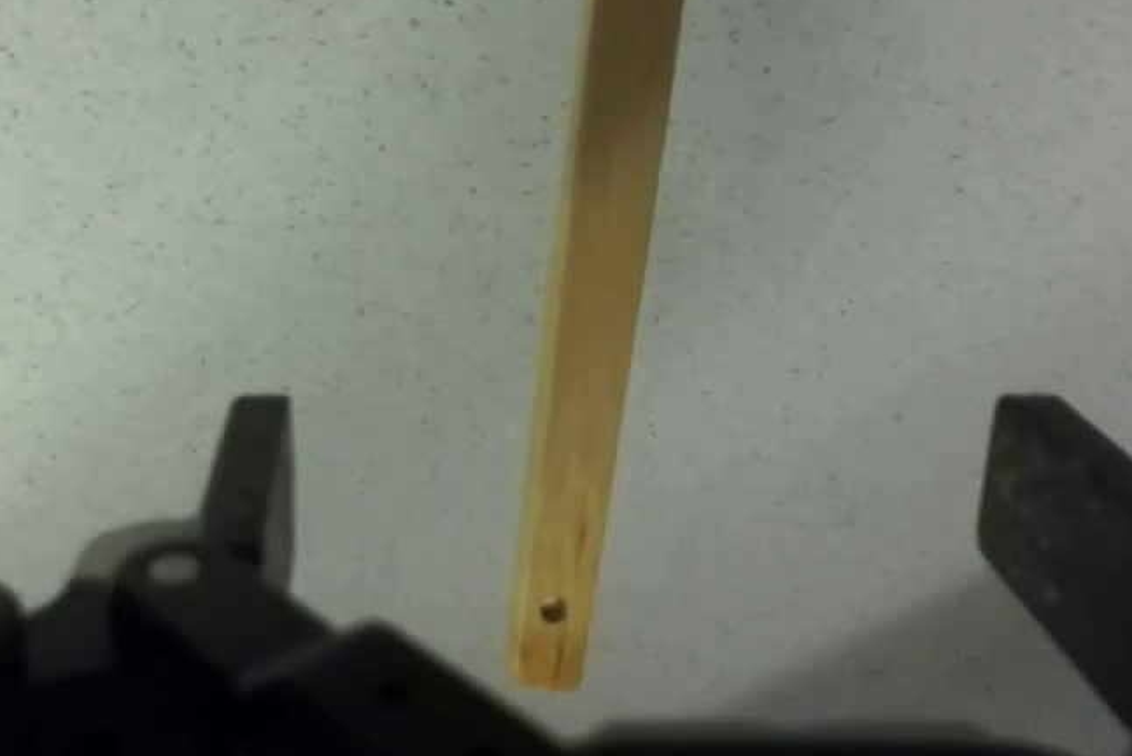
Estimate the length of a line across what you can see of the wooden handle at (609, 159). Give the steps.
True size ~ 1.4 cm
Edge pixels: (568, 154), (659, 165)
Size in pixels = sqrt((659 - 568)**2 + (165 - 154)**2) = 92 px
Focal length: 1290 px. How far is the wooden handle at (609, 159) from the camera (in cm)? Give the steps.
Distance from the camera = focal length * true size / size in pixels = 1290 * 1.4 / 92 = 19.6 cm
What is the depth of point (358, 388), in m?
0.414
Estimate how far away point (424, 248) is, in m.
0.374
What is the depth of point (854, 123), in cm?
35.6
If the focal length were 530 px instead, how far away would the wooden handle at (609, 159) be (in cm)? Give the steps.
Distance from the camera = focal length * true size / size in pixels = 530 * 1.4 / 92 = 8.1 cm
